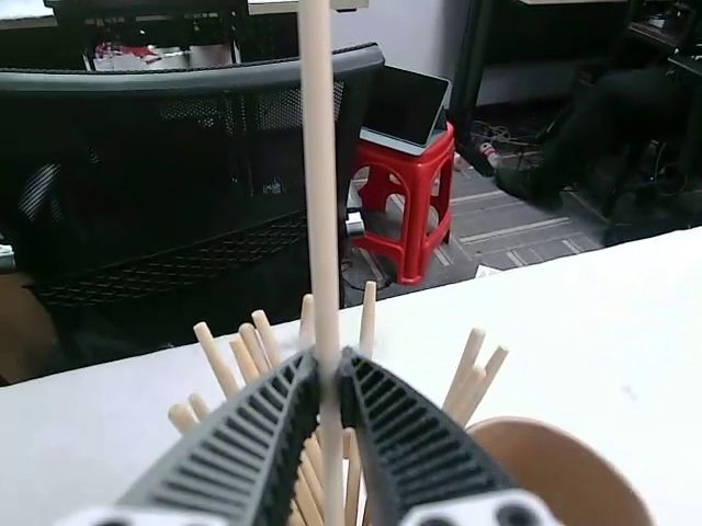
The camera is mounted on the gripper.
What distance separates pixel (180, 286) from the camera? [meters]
0.671 meters

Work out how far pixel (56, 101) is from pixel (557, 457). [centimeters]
44.1 centimeters

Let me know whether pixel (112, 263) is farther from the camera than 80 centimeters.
no

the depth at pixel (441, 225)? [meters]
1.493 meters

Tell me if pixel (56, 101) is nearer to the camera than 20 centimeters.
no

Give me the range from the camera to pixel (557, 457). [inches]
7.6 inches

